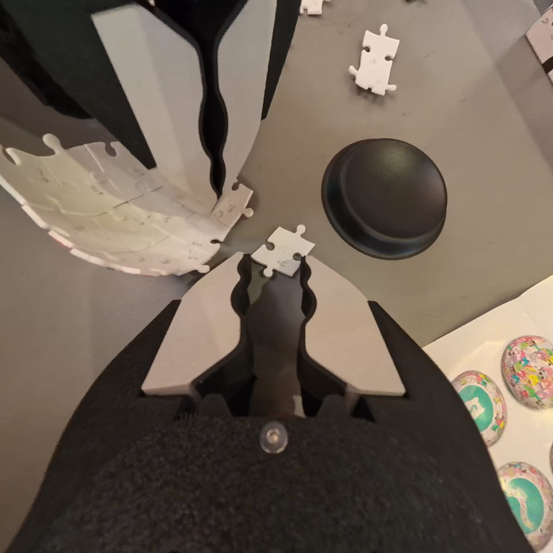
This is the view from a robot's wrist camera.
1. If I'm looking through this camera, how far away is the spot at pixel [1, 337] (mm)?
about 124 millimetres
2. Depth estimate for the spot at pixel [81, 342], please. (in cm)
about 12.8 centimetres
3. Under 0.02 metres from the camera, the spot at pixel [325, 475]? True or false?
false
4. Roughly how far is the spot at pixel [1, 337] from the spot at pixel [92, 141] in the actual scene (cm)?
about 12.6 centimetres
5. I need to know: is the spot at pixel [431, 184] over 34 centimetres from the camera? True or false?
false
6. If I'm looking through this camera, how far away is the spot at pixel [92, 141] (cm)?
about 14.9 centimetres
